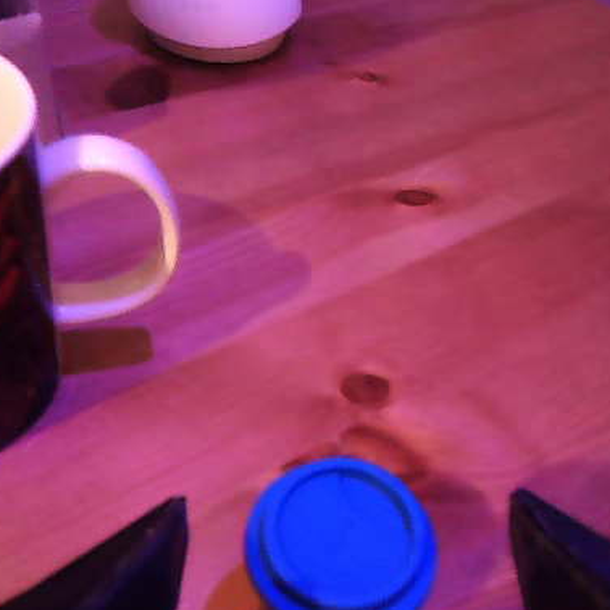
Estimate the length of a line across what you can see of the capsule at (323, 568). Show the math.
True size: about 3.5 cm
Edge pixels: (258, 591), (433, 530)
Size in pixels = sqrt((433 - 258)^2 + (591 - 530)^2) = 185 px
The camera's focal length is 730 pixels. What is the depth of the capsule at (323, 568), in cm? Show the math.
Distance = focal length * true size / size in pixels = 730 * 3.5 / 185 = 13.8 cm
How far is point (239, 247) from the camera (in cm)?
25.5
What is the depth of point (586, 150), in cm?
32.6
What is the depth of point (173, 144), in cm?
29.6
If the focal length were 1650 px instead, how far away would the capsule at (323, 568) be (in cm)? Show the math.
Distance = focal length * true size / size in pixels = 1650 * 3.5 / 185 = 31.2 cm
